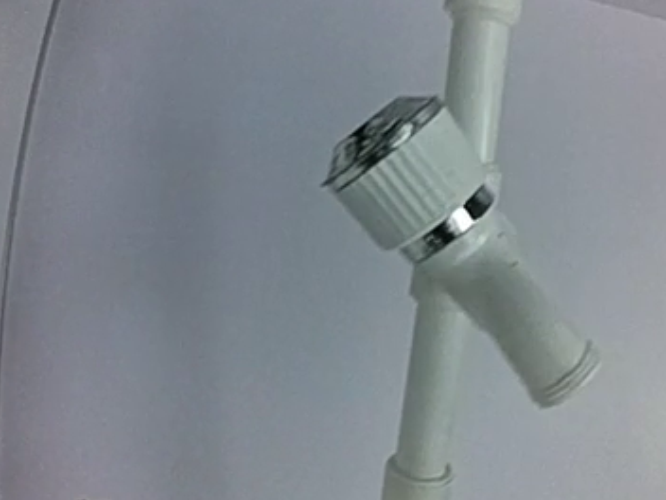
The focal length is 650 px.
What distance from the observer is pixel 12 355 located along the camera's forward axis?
0.676 metres

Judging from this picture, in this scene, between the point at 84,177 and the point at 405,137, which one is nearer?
the point at 405,137

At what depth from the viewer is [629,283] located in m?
0.728

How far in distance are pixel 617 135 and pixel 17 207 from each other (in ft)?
2.352

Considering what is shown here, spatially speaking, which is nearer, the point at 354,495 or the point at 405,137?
the point at 405,137

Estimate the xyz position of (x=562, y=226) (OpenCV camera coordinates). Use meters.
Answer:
(0.267, -0.027, 0.727)

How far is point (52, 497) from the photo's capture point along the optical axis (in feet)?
2.192

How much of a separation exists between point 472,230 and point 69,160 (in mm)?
631

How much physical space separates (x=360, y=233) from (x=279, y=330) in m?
0.137

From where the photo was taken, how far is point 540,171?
2.393 ft

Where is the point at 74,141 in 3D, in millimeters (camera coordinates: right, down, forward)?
(-295, -120, 697)

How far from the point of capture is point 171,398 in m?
0.686

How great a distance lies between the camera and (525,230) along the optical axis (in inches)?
28.47

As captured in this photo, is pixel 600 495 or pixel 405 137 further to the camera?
pixel 600 495

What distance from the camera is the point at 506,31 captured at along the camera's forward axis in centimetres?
25.7

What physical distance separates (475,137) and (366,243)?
45.0cm

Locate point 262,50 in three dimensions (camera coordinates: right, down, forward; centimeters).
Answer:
(-8.3, -22.6, 71.8)

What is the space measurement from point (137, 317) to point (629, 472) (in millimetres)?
608

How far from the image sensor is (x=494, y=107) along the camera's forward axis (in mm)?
263

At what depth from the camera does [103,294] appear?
0.689 metres

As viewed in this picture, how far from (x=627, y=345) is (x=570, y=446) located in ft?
0.455
